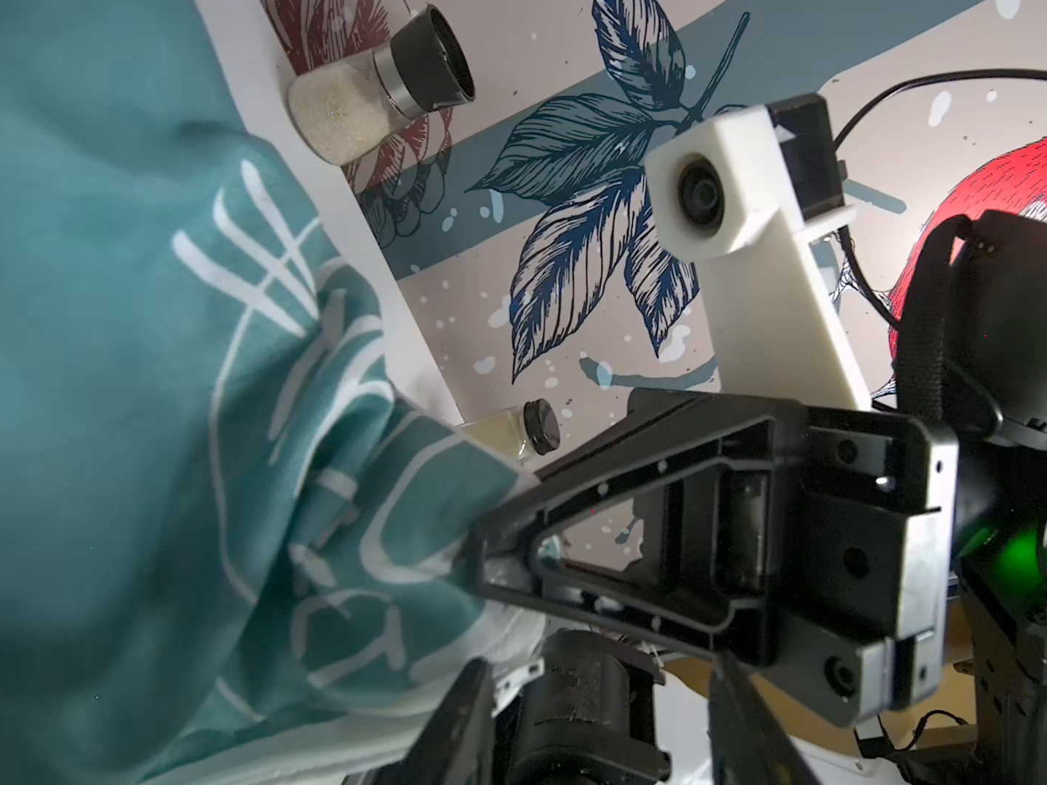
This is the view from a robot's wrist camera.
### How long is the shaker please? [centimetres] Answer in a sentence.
I'd guess 13.8 cm.

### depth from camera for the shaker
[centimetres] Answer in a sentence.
The camera is 37.7 cm from the shaker.

